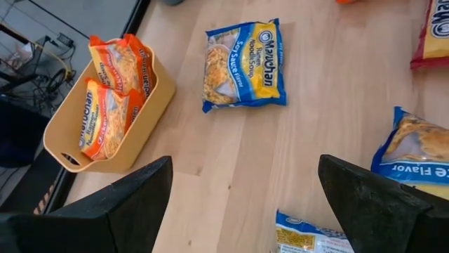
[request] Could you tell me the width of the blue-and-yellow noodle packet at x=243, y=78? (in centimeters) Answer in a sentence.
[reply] The width of the blue-and-yellow noodle packet at x=243, y=78 is 10.8 cm.
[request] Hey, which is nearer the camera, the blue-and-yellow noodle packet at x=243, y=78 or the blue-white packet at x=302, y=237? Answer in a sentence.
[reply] Of the two, the blue-and-yellow noodle packet at x=243, y=78 and the blue-white packet at x=302, y=237, the one nearest the camera is the blue-white packet.
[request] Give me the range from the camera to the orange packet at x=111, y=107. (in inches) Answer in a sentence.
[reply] The depth of the orange packet at x=111, y=107 is 13.0 in.
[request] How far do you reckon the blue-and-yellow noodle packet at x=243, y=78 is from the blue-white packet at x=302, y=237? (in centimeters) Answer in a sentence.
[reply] The blue-white packet at x=302, y=237 lies at a distance from the blue-and-yellow noodle packet at x=243, y=78 of about 19.7 cm.
